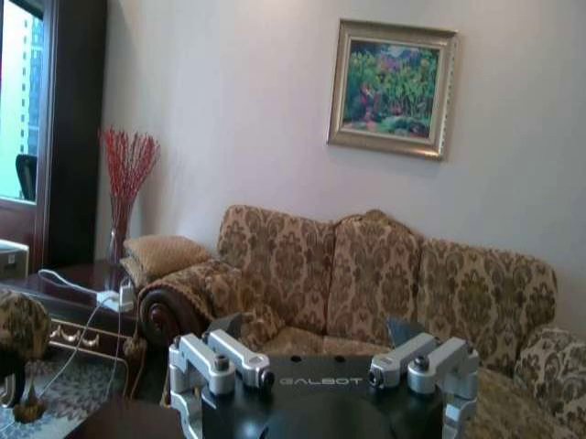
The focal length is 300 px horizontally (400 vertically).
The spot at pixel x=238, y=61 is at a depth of two hundred twenty-two centimetres.
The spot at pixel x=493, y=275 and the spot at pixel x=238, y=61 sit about two hundred two centimetres from each other.
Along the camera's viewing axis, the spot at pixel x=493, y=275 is one hundred seventy-five centimetres out.
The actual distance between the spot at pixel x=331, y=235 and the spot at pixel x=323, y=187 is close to thirty-six centimetres.
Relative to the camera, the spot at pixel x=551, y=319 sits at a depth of one hundred seventy-one centimetres.
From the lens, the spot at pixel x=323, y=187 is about two hundred eighteen centimetres away.
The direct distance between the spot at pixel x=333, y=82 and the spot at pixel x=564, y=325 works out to one hundred ninety-eight centimetres.
